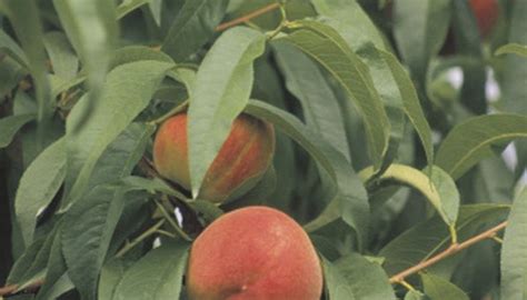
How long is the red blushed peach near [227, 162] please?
Approximately 0.07 meters.

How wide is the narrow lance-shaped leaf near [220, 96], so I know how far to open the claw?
My estimate is 0.03 meters.

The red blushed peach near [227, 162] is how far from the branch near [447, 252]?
Straight line: 0.14 meters.

